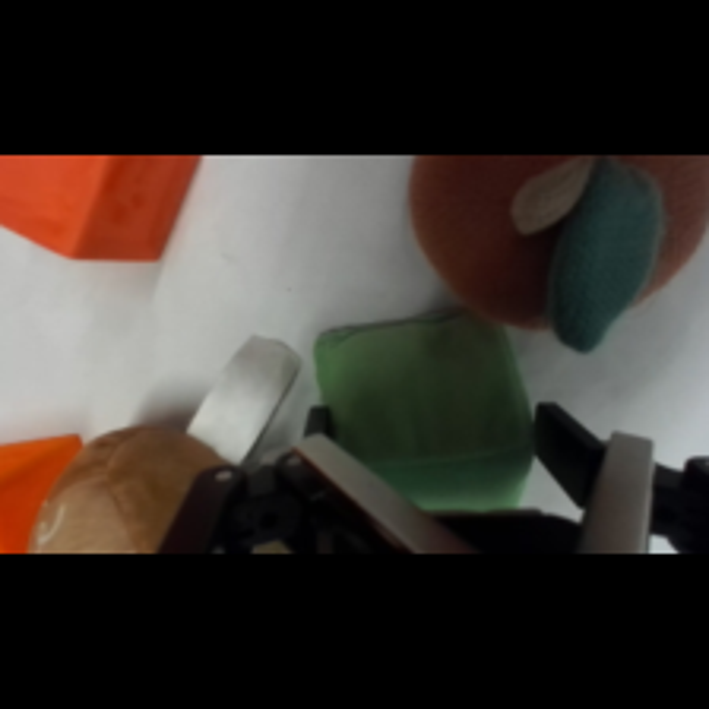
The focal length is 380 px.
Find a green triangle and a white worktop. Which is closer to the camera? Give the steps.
Green triangle: pixel (425, 409), depth ≈ 14.1 cm
White worktop: pixel (292, 261), depth ≈ 16.5 cm
Compare the depths: 14.1 < 16.5
Closer to the camera: green triangle
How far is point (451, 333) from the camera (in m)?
0.150
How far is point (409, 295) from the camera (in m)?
0.167
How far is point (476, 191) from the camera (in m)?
0.100
